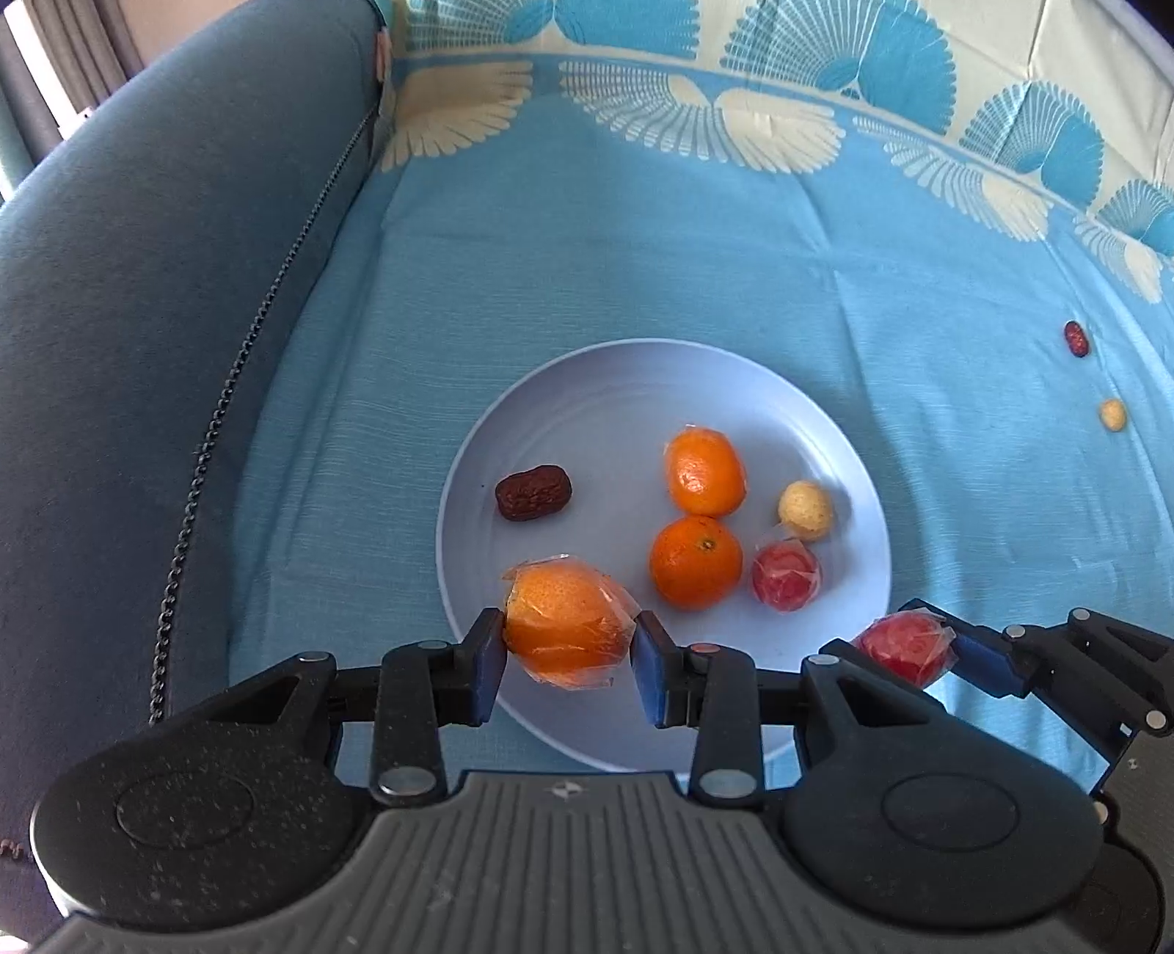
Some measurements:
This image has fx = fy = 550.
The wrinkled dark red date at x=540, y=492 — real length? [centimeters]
About 3.2 cm
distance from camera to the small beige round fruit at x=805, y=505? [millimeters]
About 230 mm
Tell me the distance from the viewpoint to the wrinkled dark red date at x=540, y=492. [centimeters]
About 23.2 cm
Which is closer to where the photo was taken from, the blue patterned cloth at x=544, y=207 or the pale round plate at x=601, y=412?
The pale round plate
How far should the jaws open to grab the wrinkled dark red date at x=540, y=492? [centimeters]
About 2.0 cm
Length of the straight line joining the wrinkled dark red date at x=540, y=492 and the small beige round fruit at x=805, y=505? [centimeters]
About 11.8 cm
